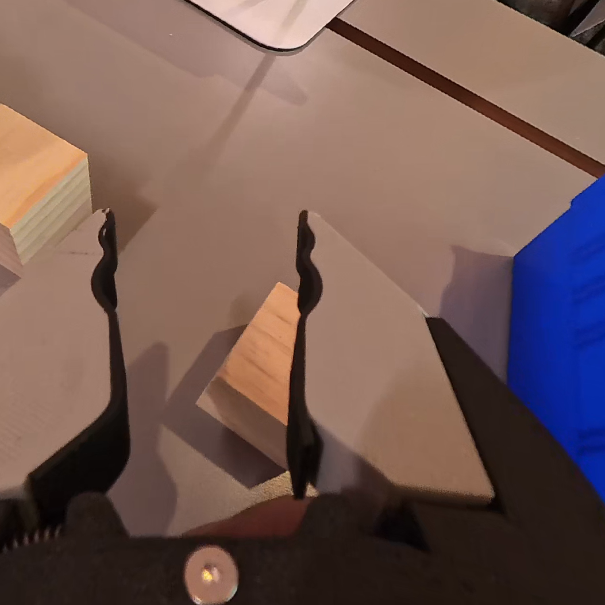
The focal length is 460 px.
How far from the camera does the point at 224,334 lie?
0.233 meters

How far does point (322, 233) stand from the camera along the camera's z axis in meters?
0.122

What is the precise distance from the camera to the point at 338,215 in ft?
0.956

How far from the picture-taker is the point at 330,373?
83mm

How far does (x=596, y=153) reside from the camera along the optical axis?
0.404 m

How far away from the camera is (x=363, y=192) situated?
1.003ft
